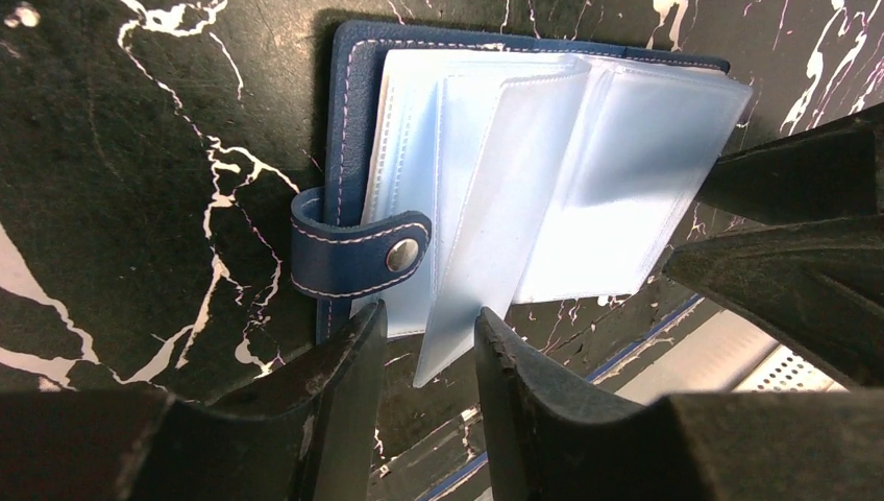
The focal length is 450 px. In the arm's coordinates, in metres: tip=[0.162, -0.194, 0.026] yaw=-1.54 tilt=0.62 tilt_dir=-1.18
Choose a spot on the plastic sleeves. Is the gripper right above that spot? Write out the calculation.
Plastic sleeves: at (584, 177)
Spot straight below the gripper: (426, 308)
Gap right in the image ≈ 0.060 m
Gap up in the image ≈ 0.032 m
Image right, in the arm's axes = (cos(yaw), sin(yaw)) = (cos(-1.54), sin(-1.54)) = (0.031, -1.000)
Image up, in the arm's axes = (-sin(yaw), cos(yaw)) = (1.000, 0.031)
Move = gap right * image right + gap up * image up = 0.060 * (0.031, -1.000) + 0.032 * (1.000, 0.031) = (0.034, -0.059) m
Target = tip + move = (0.162, -0.194) + (0.034, -0.059) = (0.196, -0.253) m
Distance to move = sqrt(0.034^2 + (-0.059)^2) = 0.068 m
Lined up (within 0.02 m)? 0.068 >= 0.02, so no
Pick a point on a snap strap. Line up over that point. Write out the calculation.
Snap strap: at (360, 256)
Spot straight below the gripper: (426, 308)
Gap right in the image ≈ -0.026 m
Gap up in the image ≈ 0.041 m
Image right, in the arm's axes = (cos(yaw), sin(yaw)) = (cos(-1.54), sin(-1.54)) = (0.031, -1.000)
Image up, in the arm's axes = (-sin(yaw), cos(yaw)) = (1.000, 0.031)
Move = gap right * image right + gap up * image up = -0.026 * (0.031, -1.000) + 0.041 * (1.000, 0.031) = (0.040, 0.027) m
Target = tip + move = (0.162, -0.194) + (0.040, 0.027) = (0.202, -0.167) m
Distance to move = sqrt(0.040^2 + 0.027^2) = 0.048 m
Lined up already (within 0.02 m)? 0.048 >= 0.02, so no
